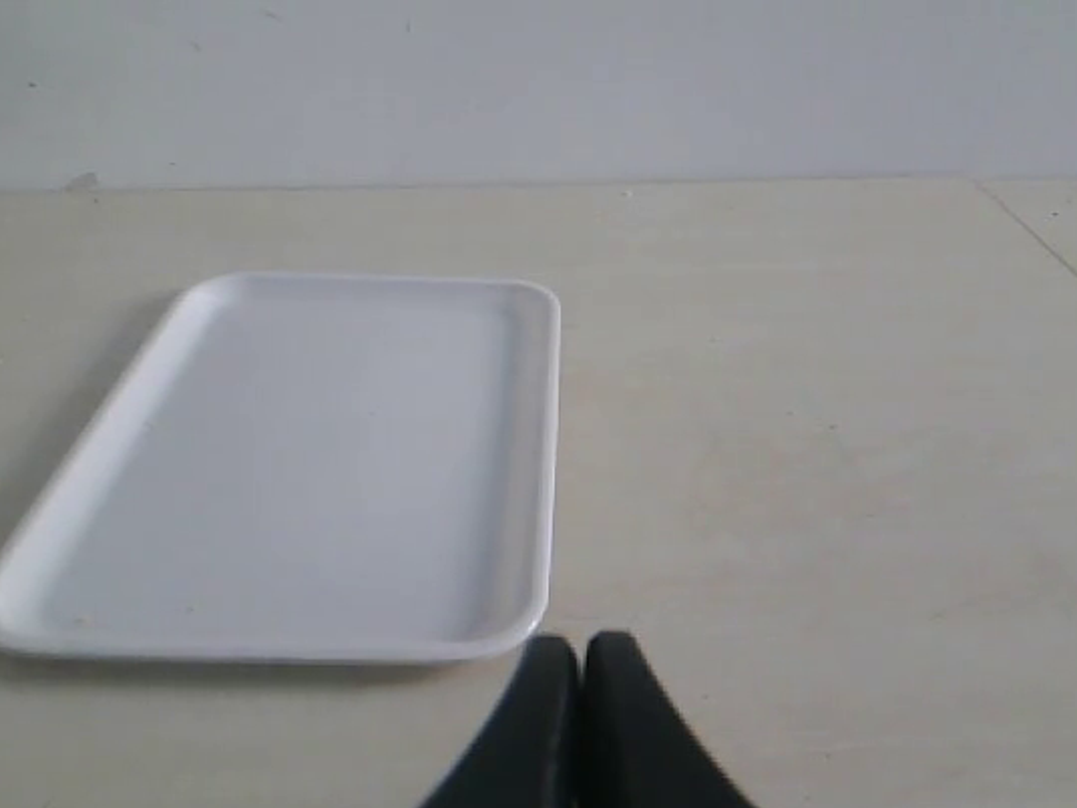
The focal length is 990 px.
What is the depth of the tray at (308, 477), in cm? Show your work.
Real size ≈ 19.6 cm
Edge pixels: (65, 462), (553, 475)
Size in pixels = √((553 − 65)² + (475 − 462)²) = 488 px
Distance from the camera = focal length × real size ÷ size in pixels = 990 × 19.6 ÷ 488 = 39.8 cm
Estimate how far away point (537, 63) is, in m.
0.614
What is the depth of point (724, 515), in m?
0.401
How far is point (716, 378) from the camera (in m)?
0.482
